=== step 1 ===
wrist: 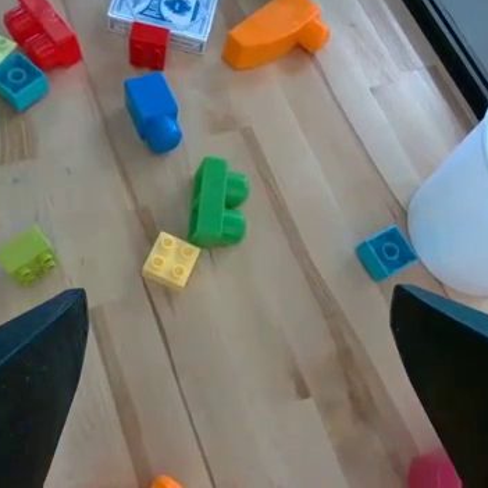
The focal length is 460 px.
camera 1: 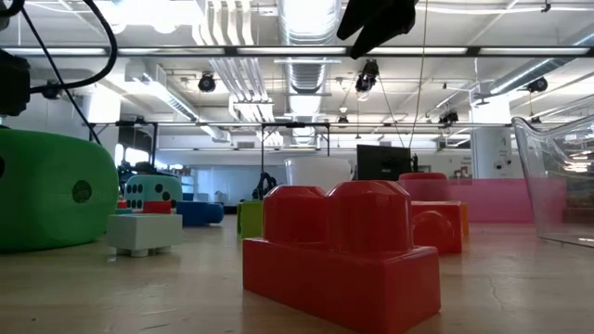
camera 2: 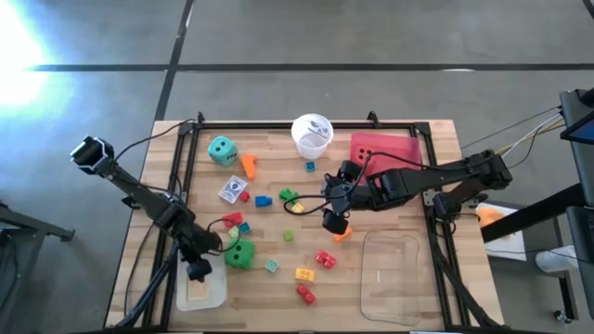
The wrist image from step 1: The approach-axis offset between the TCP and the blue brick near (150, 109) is two hundred sixty-nine millimetres.
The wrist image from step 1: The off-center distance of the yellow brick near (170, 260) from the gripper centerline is thirty-nine millimetres left.
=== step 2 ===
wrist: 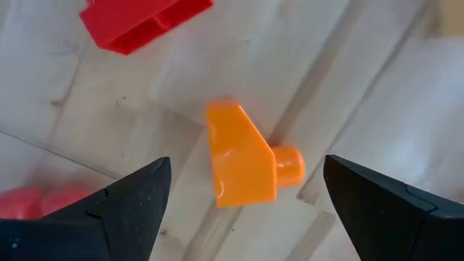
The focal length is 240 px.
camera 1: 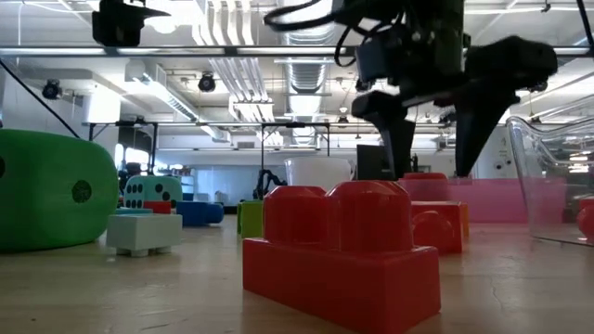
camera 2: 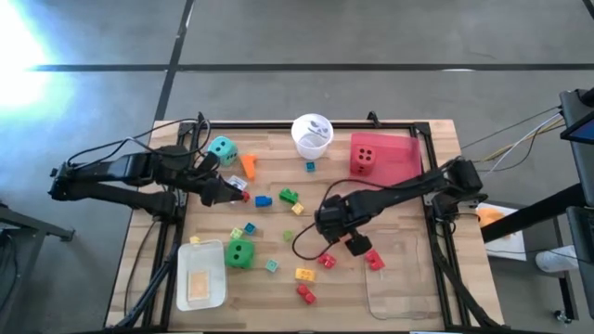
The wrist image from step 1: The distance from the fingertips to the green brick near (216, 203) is two hundred twenty-seven millimetres.
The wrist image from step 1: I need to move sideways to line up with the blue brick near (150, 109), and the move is fifty-seven millimetres left.
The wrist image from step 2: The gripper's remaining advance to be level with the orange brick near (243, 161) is twenty-nine millimetres.
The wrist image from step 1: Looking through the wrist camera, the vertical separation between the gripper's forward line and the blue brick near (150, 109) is twenty-four millimetres up.
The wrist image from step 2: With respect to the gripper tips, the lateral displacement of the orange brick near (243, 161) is four millimetres left.
